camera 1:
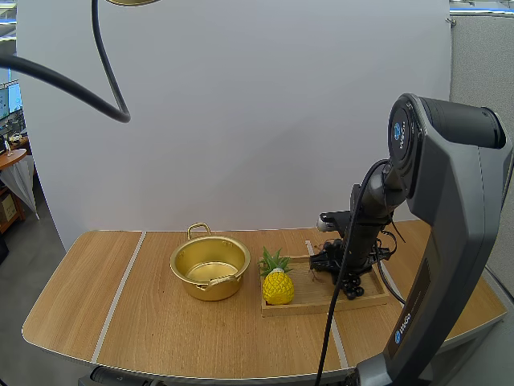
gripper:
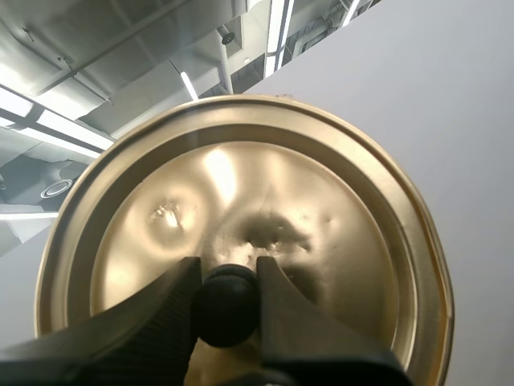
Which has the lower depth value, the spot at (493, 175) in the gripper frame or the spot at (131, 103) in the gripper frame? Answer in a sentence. Looking at the spot at (493, 175) in the gripper frame and the spot at (131, 103) in the gripper frame, the camera sits closer to the spot at (493, 175) in the gripper frame.
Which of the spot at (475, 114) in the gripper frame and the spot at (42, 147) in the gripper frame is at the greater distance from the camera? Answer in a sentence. Comparing the spot at (42, 147) in the gripper frame and the spot at (475, 114) in the gripper frame, the more distant object is the spot at (42, 147) in the gripper frame.
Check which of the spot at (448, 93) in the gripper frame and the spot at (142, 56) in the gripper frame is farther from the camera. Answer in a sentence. From the camera's viewpoint, the farther of the spot at (448, 93) in the gripper frame and the spot at (142, 56) in the gripper frame is the spot at (142, 56) in the gripper frame.
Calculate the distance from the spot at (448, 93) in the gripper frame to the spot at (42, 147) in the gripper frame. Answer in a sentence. The spot at (448, 93) in the gripper frame and the spot at (42, 147) in the gripper frame are 1170 mm apart.
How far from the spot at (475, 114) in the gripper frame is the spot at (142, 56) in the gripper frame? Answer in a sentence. The Euclidean distance from the spot at (142, 56) in the gripper frame to the spot at (475, 114) in the gripper frame measures 660 mm.
